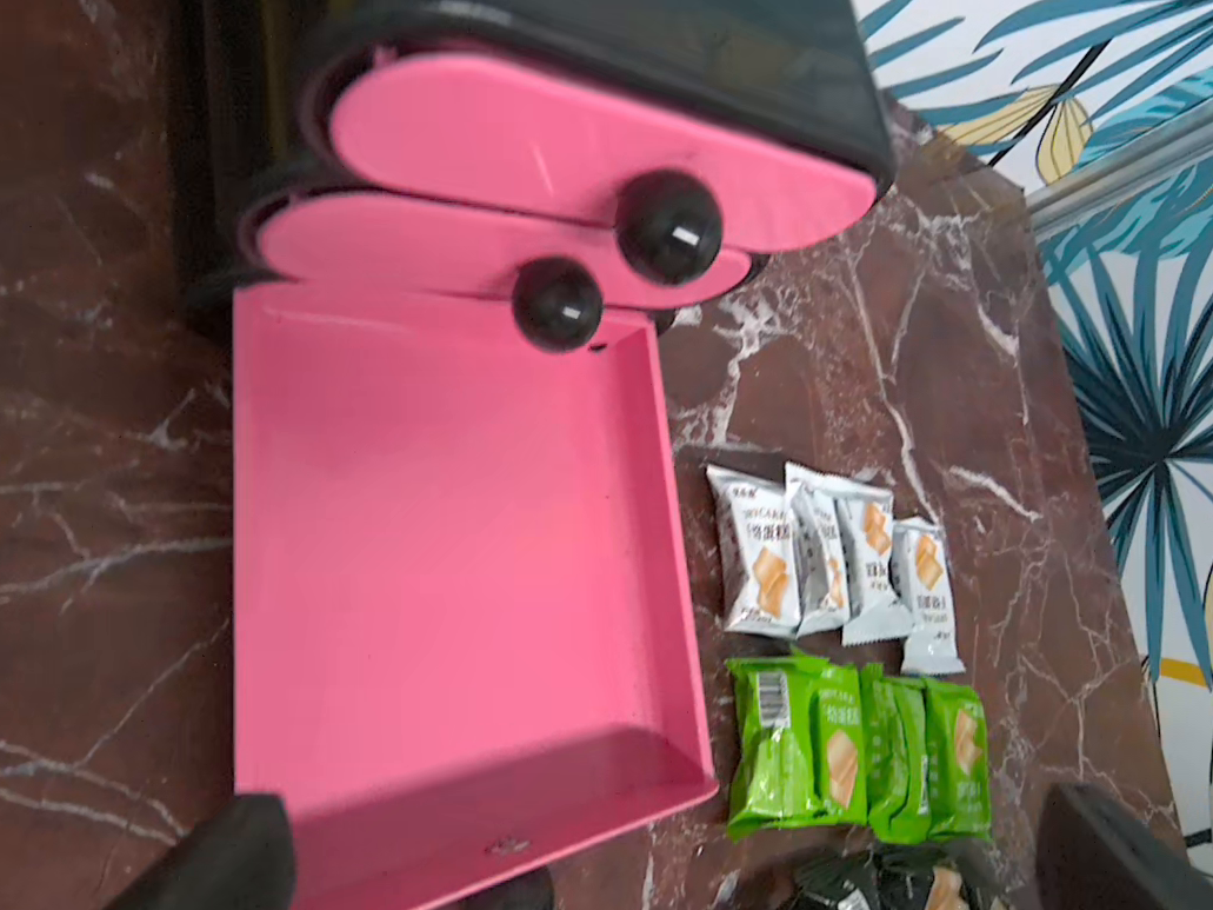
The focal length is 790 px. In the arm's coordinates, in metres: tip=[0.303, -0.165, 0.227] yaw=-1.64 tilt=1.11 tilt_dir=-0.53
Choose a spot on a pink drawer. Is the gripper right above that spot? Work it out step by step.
Pink drawer: at (439, 575)
Where the gripper would land: (196, 805)
Offset right in the image: about 0.063 m
Offset up in the image: about 0.072 m
Image right, in the arm's axes = (cos(yaw), sin(yaw)) = (cos(-1.64), sin(-1.64)) = (-0.069, -0.998)
Image up, in the arm's axes = (-sin(yaw), cos(yaw)) = (0.998, -0.069)
Move = offset right * image right + offset up * image up = 0.063 * (-0.069, -0.998) + 0.072 * (0.998, -0.069) = (0.068, -0.068) m
New position = tip + move = (0.303, -0.165) + (0.068, -0.068) = (0.371, -0.233) m
Distance to move = sqrt(0.068^2 + (-0.068)^2) = 0.096 m
Lined up (within 0.02 m)? 0.096 >= 0.02, so no
